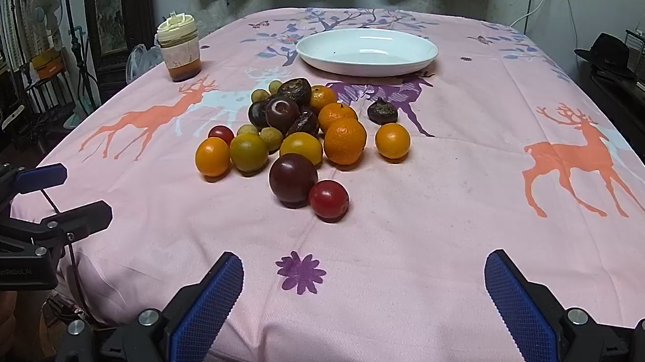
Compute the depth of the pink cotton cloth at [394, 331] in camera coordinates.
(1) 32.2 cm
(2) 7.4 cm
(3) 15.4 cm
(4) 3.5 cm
3
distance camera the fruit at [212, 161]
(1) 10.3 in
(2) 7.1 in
1
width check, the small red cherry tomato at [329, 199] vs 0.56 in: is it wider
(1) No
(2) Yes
2
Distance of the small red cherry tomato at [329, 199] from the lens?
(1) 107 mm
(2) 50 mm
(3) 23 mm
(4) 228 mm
4
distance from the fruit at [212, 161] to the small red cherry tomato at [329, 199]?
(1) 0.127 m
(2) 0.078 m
1
